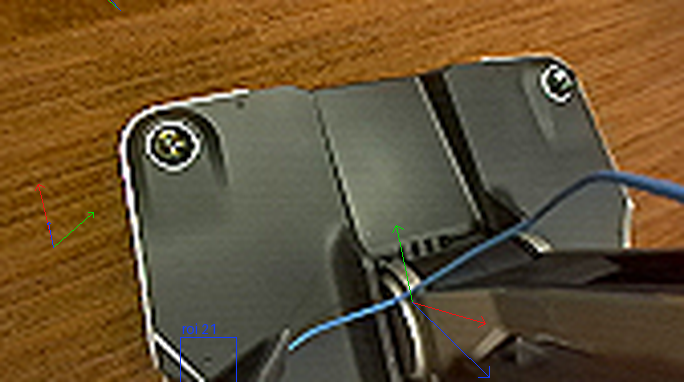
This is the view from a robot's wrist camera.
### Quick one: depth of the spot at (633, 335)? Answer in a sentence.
From the viewpoint of this photo, the spot at (633, 335) is 0.172 meters away.

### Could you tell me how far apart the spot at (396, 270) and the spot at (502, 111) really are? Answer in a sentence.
The vector from the spot at (396, 270) to the spot at (502, 111) has a length of 0.316 meters.

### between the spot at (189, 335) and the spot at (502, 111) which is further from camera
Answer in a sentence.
Between the spot at (189, 335) and the spot at (502, 111), the object deeper in the scene is the spot at (502, 111).

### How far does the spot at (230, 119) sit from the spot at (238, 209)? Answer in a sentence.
The direct distance between the spot at (238, 209) and the spot at (230, 119) works out to 0.110 meters.

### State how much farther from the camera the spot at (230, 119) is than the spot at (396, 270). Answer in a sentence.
The depth of the spot at (230, 119) exceeds that of the spot at (396, 270) by 0.084 meters.

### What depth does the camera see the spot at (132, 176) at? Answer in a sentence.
The estimated depth of the spot at (132, 176) from the camera is 0.406 meters.

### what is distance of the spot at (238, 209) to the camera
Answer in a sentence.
Measured from the camera, the spot at (238, 209) is 0.419 meters away.

